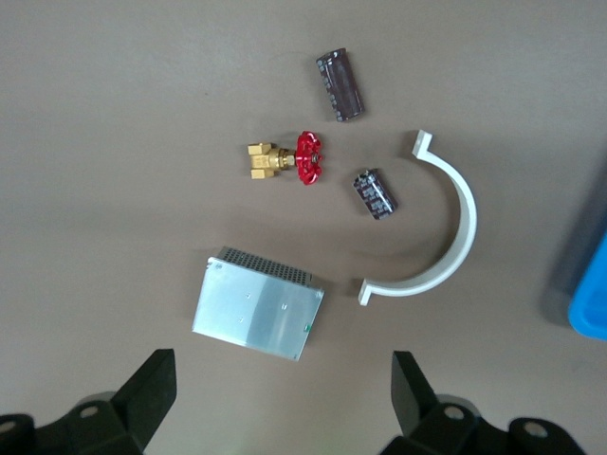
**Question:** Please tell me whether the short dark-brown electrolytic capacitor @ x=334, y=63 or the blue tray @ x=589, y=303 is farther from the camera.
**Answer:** blue tray

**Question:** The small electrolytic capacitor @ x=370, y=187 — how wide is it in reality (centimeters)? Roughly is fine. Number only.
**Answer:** 3

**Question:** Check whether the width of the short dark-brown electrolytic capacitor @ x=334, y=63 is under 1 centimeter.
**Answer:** no

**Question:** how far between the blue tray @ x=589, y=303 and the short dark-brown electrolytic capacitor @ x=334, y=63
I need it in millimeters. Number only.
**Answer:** 401

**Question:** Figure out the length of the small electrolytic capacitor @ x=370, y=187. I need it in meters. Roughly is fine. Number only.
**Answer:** 0.05

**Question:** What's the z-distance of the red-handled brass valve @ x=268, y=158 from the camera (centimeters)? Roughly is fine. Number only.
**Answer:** 37

